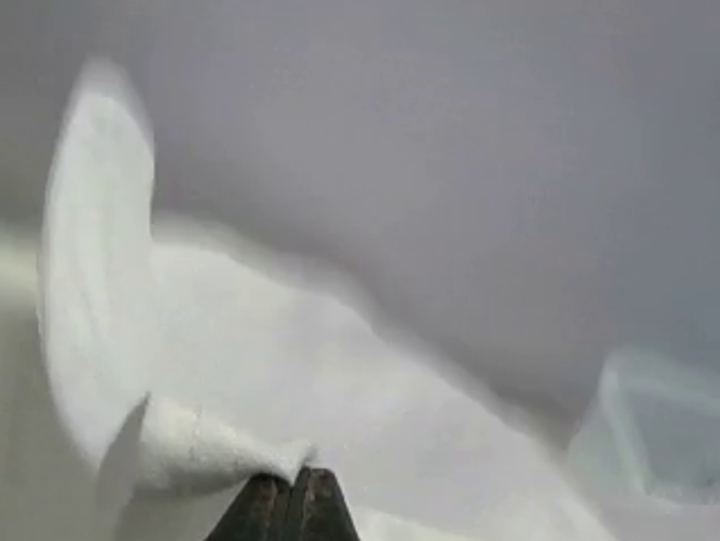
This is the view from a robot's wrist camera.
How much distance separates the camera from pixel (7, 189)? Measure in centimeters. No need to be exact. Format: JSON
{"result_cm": 68}
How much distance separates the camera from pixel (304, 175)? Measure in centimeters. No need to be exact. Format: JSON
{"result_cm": 68}
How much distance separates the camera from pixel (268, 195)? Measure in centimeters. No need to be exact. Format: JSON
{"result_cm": 70}
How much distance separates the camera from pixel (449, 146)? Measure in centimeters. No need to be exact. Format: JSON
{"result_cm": 67}
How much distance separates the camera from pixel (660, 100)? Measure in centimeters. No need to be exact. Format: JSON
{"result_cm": 65}
